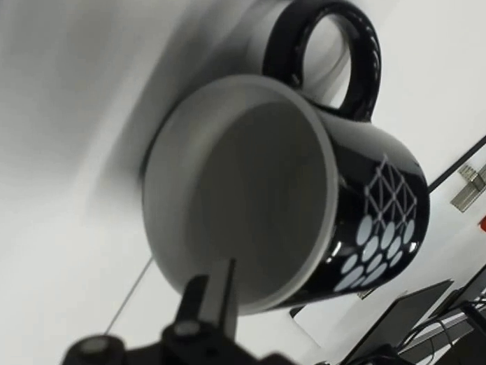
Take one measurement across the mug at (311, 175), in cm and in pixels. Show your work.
Physical span ≈ 10.9 cm
Endpoints: (146, 233), (402, 144)
Apparent span = √((402 - 146)² + (233 - 144)²) = 271 px
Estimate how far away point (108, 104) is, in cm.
17.8
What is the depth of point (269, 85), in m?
0.164
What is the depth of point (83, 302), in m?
0.247
